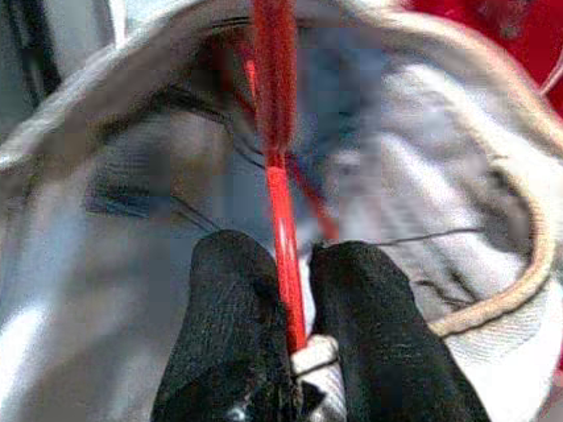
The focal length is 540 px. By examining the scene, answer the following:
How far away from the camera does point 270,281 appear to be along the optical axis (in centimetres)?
7.9

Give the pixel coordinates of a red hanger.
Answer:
[273,58]

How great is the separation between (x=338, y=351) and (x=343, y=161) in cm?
8.7

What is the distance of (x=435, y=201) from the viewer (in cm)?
12.5

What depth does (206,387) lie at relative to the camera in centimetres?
6.1

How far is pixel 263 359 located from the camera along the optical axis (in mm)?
64

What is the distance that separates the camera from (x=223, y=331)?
0.222 ft

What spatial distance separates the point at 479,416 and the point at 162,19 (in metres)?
0.092

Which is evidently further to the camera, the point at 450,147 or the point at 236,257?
the point at 450,147

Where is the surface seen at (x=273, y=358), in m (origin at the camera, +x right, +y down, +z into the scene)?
(-0.001, 0.018, 0.065)

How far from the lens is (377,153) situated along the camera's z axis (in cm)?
14.1

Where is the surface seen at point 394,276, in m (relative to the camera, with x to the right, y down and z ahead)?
(0.017, 0.010, 0.083)

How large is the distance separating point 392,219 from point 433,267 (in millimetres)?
18

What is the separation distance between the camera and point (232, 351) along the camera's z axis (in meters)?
0.065

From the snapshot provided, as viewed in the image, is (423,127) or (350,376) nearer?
(350,376)

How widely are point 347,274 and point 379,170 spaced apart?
6.4 cm

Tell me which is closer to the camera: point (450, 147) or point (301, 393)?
point (301, 393)

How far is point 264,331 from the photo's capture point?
0.068 meters
